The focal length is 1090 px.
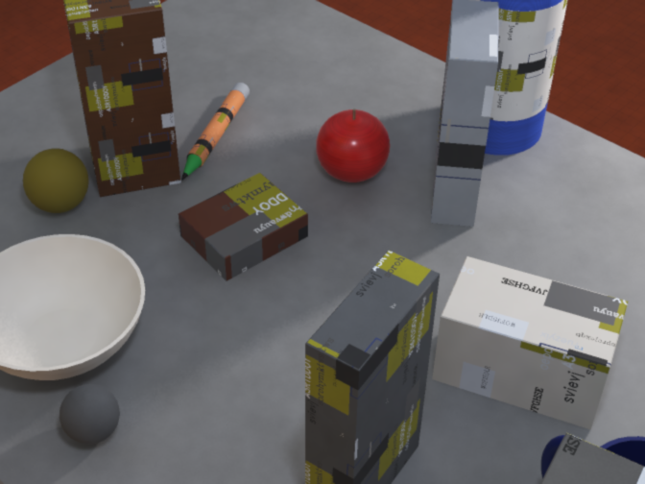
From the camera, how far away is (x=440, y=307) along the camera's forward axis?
880mm

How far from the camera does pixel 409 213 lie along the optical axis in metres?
0.960

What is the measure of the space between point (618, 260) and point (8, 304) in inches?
19.83

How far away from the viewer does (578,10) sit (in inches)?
110.11

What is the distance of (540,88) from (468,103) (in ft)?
0.483

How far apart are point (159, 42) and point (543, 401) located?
16.21 inches

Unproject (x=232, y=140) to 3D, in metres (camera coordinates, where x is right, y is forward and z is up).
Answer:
(-0.085, 1.030, 0.096)

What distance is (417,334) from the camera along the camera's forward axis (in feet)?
2.194

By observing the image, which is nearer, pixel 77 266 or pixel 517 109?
pixel 77 266

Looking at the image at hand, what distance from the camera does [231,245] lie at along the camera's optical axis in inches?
35.00

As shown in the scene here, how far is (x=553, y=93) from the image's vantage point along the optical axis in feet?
8.341

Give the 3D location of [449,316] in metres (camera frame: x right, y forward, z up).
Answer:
(0.090, 0.776, -0.053)

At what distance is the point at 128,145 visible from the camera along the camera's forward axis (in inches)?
36.97

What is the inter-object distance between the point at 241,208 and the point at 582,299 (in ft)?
0.970

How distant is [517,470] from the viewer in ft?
2.529

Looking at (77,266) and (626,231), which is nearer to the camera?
(77,266)

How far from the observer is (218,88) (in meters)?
1.089

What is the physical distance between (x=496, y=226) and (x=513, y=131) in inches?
4.06

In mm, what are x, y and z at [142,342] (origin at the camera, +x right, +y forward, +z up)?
(-142, 850, -79)

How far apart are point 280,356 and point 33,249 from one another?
218mm
